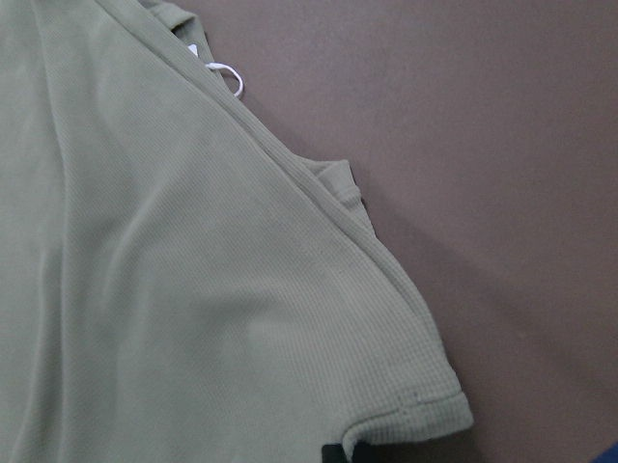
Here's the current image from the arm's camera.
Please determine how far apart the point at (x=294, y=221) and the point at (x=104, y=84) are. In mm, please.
186mm
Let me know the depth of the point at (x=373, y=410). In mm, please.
179mm
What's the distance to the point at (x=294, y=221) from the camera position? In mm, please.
244mm
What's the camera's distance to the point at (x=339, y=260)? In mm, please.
225mm
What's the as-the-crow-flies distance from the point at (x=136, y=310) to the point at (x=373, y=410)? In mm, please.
156mm
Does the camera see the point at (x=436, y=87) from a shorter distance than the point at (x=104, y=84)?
yep
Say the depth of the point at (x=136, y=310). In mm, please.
265mm
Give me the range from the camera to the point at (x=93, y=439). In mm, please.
249mm
